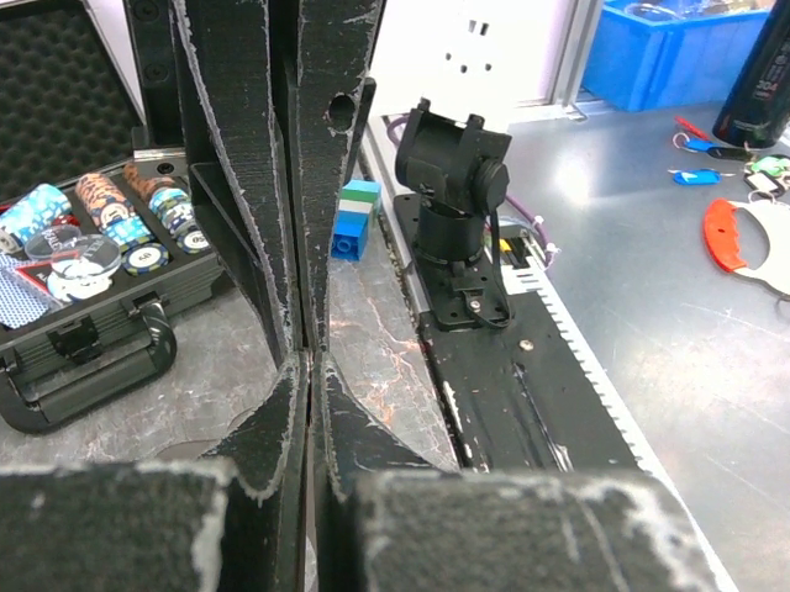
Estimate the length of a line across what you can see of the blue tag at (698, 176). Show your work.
True span ≈ 5.2 cm
Endpoints: (673, 176), (721, 176)
Span in pixels = 721 - 673 = 48 px
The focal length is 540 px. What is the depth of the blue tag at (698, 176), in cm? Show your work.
Distance from the camera = focal length × true span / span in pixels = 540 × 5.2 / 48 = 58.5 cm
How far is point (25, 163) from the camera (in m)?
0.57
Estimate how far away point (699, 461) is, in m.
0.36
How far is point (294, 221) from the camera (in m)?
0.14
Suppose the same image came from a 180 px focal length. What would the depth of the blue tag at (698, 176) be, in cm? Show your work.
Distance from the camera = focal length × true span / span in pixels = 180 × 5.2 / 48 = 19.5 cm
